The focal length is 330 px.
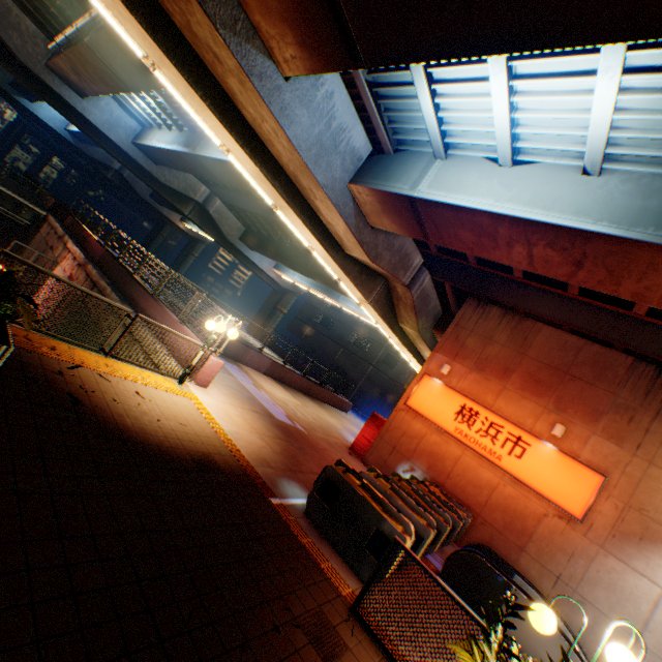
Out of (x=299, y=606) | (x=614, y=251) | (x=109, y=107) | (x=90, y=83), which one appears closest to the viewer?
(x=299, y=606)

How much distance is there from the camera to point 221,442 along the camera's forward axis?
7176 millimetres

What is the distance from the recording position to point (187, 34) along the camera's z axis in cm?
716

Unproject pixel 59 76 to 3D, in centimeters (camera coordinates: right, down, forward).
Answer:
(-1646, -1545, 2006)

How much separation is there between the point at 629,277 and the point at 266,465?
8.68 metres

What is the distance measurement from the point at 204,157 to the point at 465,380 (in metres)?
16.5

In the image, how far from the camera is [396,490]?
7758mm

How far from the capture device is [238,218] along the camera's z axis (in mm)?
31672

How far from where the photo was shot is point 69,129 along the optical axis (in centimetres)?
3844

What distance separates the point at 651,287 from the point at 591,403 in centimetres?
640

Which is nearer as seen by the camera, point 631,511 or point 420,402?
point 631,511

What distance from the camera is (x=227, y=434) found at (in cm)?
768

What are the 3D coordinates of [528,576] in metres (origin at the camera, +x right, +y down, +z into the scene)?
(6.21, 7.75, 10.44)

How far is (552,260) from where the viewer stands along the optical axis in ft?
25.4

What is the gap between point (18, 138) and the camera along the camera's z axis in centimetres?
6938

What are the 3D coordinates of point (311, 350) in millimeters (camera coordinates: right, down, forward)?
(-3203, 3203, 55406)

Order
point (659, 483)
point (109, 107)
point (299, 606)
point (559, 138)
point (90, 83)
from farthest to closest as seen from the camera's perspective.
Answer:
point (109, 107), point (90, 83), point (659, 483), point (559, 138), point (299, 606)

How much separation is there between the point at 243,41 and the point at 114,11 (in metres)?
2.79

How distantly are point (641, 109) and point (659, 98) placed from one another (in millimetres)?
387

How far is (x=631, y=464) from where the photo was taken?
10344 mm

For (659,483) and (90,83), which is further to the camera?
(90,83)

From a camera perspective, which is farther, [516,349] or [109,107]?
[109,107]

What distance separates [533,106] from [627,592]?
1292 cm
